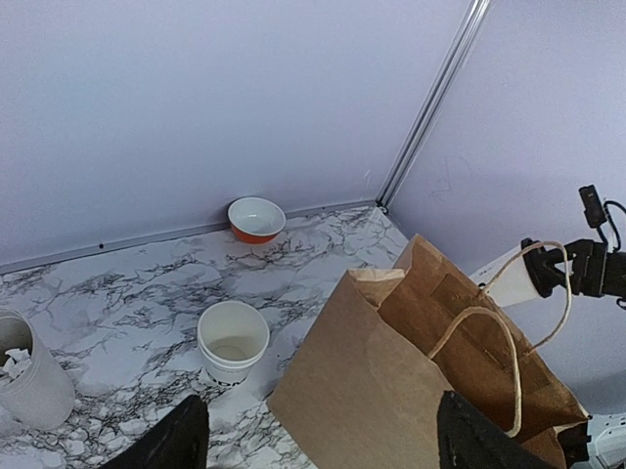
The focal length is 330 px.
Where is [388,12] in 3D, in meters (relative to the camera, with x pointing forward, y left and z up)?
(0.530, -0.136, 0.447)

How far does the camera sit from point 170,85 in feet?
1.45

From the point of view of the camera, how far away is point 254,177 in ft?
2.21

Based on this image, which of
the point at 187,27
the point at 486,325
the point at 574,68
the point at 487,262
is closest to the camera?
the point at 486,325

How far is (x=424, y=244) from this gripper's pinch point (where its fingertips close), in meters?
0.25

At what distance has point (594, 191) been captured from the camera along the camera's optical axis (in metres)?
0.32

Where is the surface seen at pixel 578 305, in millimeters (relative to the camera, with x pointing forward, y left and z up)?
(555, -563, -140)

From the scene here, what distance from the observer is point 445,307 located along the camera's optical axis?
32.2 centimetres

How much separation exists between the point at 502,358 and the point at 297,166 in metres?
0.57

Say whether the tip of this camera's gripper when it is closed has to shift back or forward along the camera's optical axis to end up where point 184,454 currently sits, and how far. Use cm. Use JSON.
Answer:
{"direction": "back", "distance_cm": 1.8}

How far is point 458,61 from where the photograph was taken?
0.68m

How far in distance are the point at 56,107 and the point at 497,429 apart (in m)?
0.57

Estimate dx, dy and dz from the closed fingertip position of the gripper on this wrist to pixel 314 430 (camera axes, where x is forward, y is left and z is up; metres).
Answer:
(0.264, 0.006, -0.177)

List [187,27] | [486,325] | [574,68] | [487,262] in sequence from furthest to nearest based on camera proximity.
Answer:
[487,262]
[574,68]
[187,27]
[486,325]

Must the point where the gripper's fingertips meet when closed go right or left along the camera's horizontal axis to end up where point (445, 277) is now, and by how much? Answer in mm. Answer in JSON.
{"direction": "right", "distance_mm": 124}

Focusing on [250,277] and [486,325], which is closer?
[486,325]

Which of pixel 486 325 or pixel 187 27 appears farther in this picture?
pixel 187 27

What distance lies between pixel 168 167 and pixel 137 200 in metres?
0.09

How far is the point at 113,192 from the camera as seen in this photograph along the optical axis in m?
0.51

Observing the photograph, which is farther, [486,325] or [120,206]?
[120,206]

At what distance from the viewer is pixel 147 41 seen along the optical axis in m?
0.37

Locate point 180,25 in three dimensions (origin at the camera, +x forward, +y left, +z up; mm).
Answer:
(382, 202, 313)

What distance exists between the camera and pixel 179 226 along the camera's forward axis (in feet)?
2.13

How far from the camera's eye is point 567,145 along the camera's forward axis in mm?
529

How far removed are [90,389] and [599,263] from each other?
2.251 ft

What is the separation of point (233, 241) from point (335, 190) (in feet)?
1.02

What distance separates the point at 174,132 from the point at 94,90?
0.525 feet
